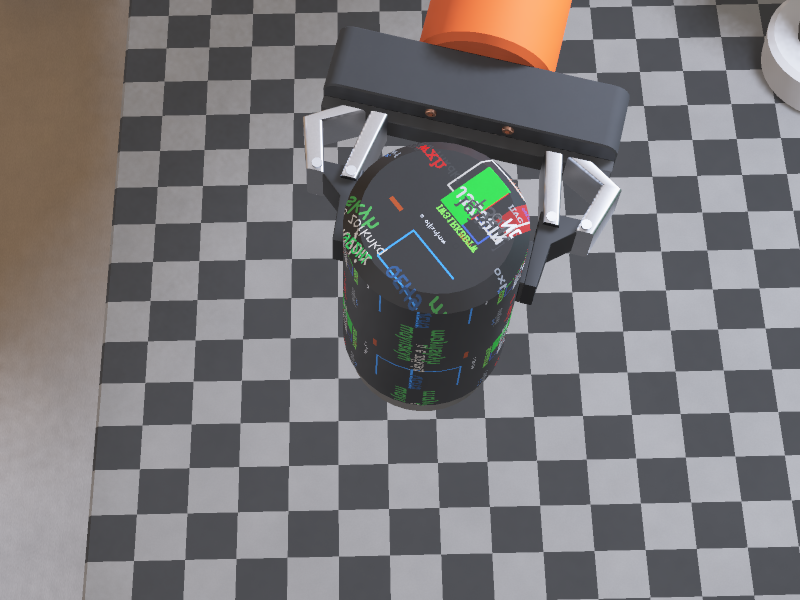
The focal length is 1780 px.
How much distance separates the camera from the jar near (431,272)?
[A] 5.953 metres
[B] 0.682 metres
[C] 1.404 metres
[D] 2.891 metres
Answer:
[B] 0.682 metres
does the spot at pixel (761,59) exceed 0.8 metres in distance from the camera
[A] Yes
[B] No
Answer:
[A] Yes
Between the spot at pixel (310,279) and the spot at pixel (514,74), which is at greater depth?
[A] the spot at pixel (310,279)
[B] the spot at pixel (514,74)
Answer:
[A] the spot at pixel (310,279)
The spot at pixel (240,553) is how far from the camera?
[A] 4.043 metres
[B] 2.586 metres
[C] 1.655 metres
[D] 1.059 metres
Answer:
[D] 1.059 metres
